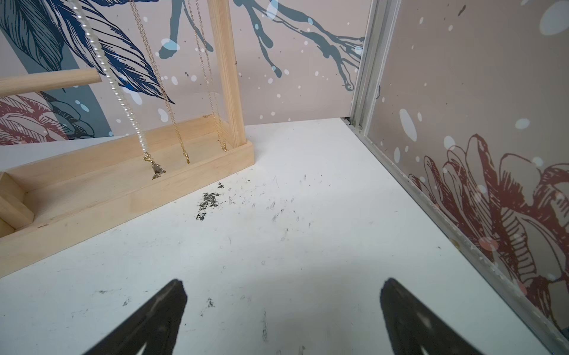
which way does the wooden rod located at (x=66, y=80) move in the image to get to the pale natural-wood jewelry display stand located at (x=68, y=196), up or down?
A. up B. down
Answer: B
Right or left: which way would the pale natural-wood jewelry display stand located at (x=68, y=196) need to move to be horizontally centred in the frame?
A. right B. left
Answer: A
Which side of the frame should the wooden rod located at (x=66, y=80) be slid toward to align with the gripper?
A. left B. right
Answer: B
